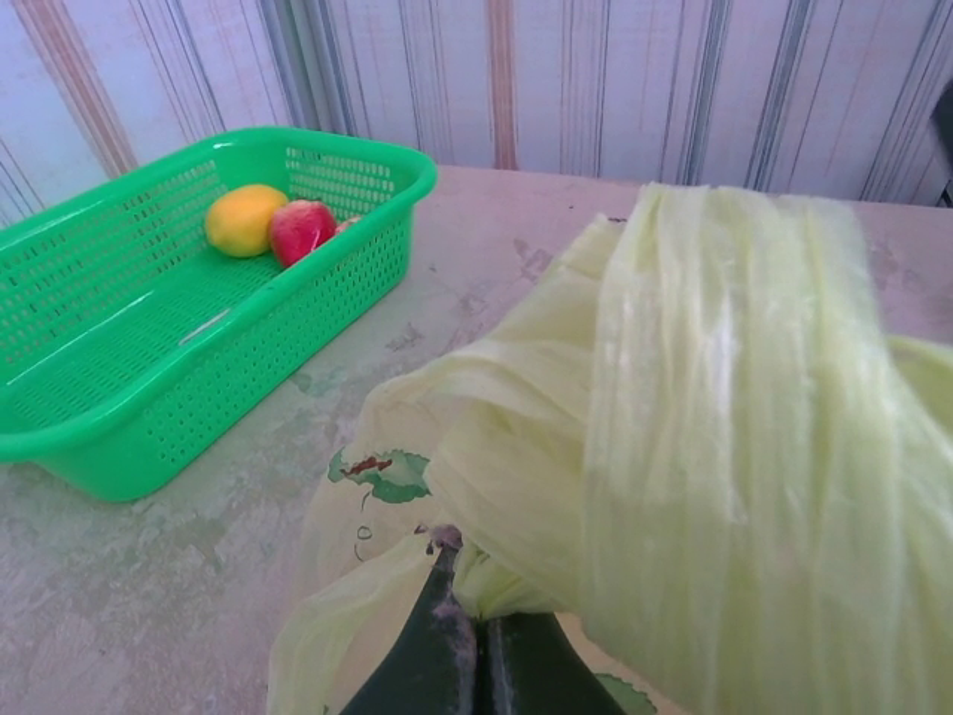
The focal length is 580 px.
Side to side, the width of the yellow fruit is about two inches.
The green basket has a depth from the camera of nineteen inches.
